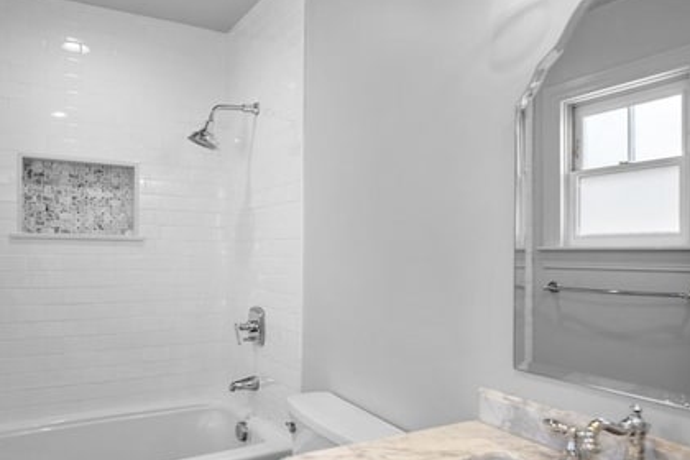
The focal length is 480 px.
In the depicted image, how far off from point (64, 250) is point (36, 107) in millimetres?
746

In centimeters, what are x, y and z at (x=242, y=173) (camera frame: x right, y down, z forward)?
(-59, -32, 266)

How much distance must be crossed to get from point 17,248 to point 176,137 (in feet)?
3.46

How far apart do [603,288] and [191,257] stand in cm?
218

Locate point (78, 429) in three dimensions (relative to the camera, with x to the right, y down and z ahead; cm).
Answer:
(-136, 102, 220)

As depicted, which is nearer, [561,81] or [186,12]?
[561,81]

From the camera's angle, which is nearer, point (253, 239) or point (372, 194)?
point (372, 194)

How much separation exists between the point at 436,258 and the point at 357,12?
3.30ft

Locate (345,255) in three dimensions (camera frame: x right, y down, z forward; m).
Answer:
(-0.01, 0.10, 1.85)

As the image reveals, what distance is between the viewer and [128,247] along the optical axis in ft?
8.26

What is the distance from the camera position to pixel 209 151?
2.82 metres

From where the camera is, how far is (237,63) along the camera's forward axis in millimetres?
2781

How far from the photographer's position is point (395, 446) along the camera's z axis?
3.47ft

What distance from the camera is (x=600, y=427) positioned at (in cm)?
96

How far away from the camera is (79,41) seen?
2.43m

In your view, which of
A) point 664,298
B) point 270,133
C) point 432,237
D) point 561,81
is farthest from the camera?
point 270,133

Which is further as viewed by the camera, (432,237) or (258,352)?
(258,352)

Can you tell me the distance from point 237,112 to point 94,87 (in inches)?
30.8

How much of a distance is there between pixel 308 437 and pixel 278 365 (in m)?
0.66

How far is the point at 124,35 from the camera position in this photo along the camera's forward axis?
256cm

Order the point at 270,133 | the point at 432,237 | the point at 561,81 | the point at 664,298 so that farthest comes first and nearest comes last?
the point at 270,133, the point at 432,237, the point at 561,81, the point at 664,298

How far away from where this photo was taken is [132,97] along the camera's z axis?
257 cm

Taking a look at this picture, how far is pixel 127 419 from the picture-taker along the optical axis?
2341mm
